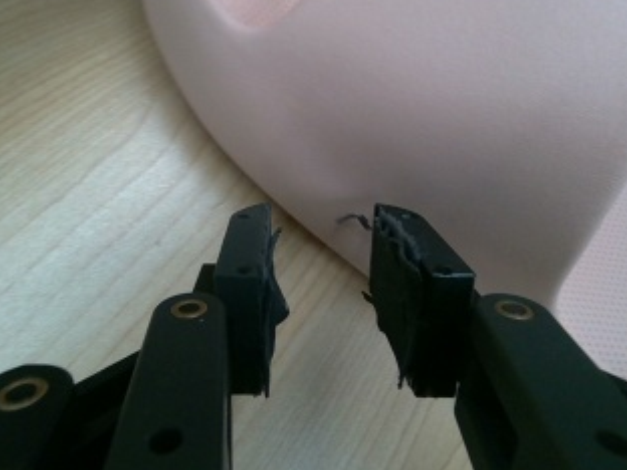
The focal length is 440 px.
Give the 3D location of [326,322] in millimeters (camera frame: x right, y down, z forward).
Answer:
(4, 26, 130)

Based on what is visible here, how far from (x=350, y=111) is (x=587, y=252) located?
128 millimetres

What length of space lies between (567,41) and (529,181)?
0.089ft

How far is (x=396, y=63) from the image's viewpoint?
9.5cm

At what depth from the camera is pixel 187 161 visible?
0.414 ft

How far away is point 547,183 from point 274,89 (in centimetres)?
6.6

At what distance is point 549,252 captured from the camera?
0.104 metres

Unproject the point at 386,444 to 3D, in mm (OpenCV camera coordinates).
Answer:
(21, 61, 128)

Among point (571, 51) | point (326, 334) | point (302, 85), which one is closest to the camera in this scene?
point (571, 51)

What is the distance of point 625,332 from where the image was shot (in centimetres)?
17.4

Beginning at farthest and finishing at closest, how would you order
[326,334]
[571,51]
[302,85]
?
[326,334]
[302,85]
[571,51]

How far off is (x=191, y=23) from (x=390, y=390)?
11.9 centimetres

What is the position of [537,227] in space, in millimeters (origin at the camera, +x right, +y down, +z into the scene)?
(50, -2, 101)

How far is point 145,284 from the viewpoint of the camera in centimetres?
11.4

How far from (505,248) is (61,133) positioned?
11.5 cm

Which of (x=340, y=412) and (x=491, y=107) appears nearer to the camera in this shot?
(x=491, y=107)

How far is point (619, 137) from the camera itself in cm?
8.5

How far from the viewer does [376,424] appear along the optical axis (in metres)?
0.128

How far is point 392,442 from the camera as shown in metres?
0.129

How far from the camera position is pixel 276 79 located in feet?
0.354

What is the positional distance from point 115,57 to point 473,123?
0.336 feet

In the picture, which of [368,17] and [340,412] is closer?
[368,17]

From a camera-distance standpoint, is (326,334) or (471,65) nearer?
(471,65)
